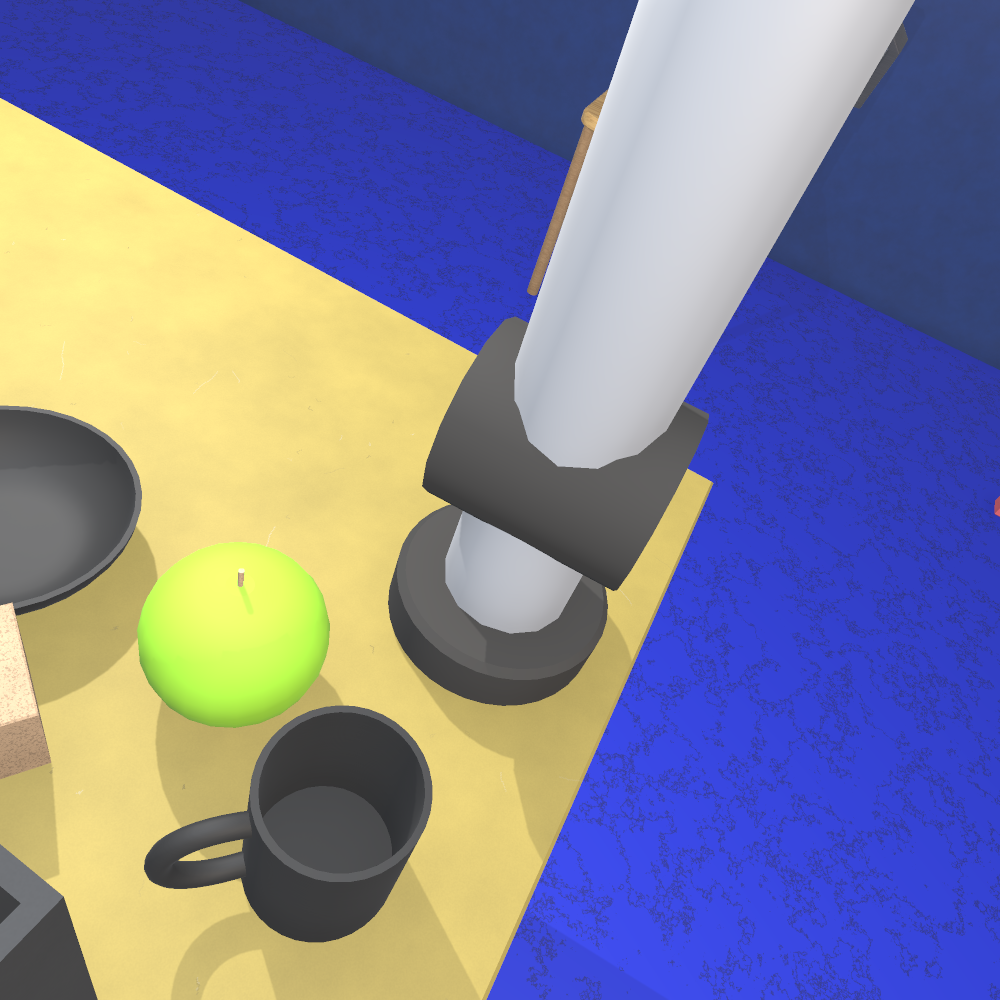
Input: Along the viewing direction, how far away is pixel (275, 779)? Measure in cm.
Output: Looks like 35.5 cm.
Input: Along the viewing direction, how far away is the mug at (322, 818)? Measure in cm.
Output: Looks like 38.1 cm.
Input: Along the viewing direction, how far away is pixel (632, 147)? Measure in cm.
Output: Looks like 25.1 cm.
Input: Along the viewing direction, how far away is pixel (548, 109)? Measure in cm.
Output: Looks like 261.6 cm.
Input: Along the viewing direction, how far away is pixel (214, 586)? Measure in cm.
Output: Looks like 36.0 cm.
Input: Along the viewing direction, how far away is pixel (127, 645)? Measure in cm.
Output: Looks like 41.4 cm.
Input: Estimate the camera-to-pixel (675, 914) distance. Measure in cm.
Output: Maybe 119.4 cm.
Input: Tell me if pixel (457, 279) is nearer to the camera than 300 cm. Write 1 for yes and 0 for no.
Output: 1
